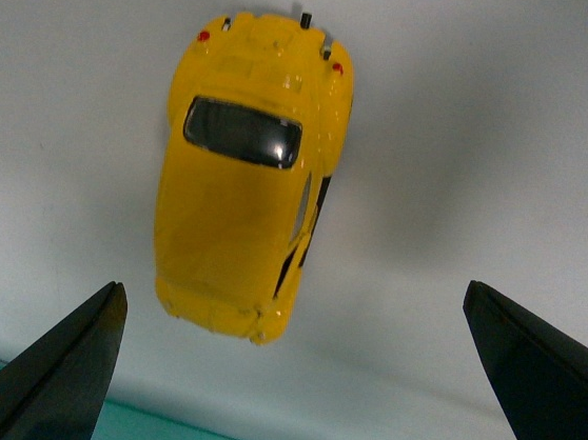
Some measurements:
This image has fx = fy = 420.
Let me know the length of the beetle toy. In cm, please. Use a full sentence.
The longest measurement of the beetle toy is around 8.6 cm.
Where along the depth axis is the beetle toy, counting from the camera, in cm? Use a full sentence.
From the look of it, the beetle toy is 8.8 cm from the camera.
